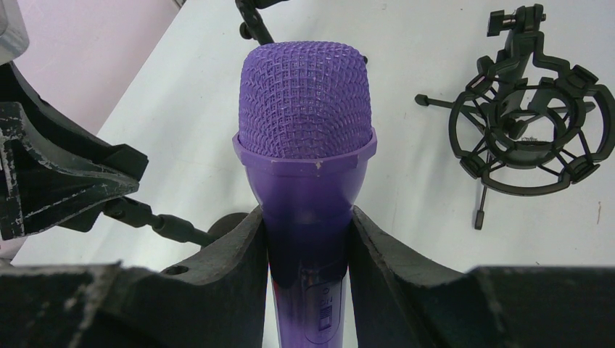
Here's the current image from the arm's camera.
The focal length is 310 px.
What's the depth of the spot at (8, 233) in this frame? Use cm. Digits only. 19.0
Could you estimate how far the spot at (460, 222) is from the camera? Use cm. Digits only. 36.4
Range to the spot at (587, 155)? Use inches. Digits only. 7.6
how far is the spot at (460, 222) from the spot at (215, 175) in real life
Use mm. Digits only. 372
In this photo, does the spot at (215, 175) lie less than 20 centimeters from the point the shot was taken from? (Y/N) N.
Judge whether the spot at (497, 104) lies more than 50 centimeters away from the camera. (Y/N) N.
